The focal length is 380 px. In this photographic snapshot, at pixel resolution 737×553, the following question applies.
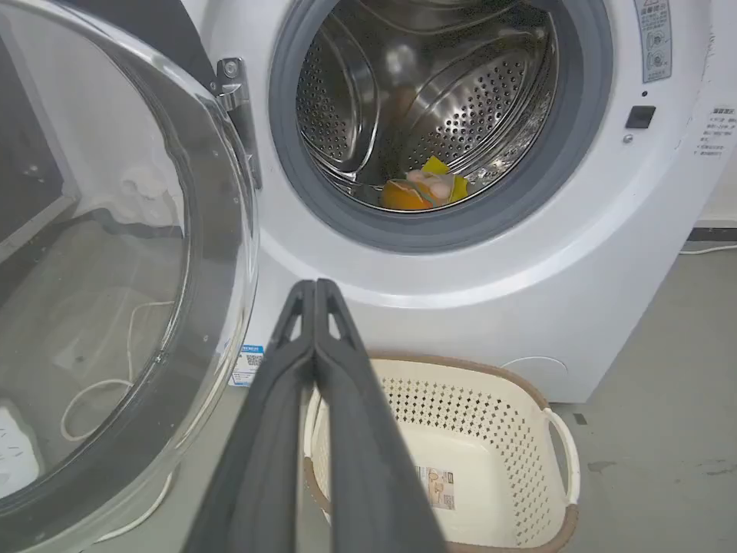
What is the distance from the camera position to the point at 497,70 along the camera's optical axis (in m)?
0.659

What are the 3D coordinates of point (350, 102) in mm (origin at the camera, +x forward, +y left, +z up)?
(740, 37, 348)

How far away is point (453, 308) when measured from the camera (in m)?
0.528

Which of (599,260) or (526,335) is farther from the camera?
(526,335)

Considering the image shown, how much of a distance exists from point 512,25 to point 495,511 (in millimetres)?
738

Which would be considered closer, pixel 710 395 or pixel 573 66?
pixel 573 66

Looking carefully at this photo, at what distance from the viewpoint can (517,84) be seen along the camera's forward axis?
663 millimetres

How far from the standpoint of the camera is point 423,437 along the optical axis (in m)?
0.624

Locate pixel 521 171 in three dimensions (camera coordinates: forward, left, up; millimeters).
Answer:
(475, -183, 127)

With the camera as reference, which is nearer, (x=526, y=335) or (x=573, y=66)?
(x=573, y=66)

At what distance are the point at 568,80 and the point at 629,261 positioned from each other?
8.92 inches

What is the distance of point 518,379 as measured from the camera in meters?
0.538

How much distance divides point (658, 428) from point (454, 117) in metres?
0.633

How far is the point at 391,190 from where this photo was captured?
2.267 ft

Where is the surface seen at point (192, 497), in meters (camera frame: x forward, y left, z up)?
(0.531, 0.263, -0.332)

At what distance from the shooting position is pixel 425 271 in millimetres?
512

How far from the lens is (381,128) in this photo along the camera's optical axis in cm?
77.6

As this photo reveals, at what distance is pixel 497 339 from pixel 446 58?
0.484 m

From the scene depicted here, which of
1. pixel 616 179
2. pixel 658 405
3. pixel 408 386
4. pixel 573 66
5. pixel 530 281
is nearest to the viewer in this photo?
pixel 573 66

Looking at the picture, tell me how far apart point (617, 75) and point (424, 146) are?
0.408 metres

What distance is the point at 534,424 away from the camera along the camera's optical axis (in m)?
0.523

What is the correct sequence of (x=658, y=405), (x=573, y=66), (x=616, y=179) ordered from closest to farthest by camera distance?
(x=573, y=66) < (x=616, y=179) < (x=658, y=405)

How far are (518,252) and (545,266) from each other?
0.038 m
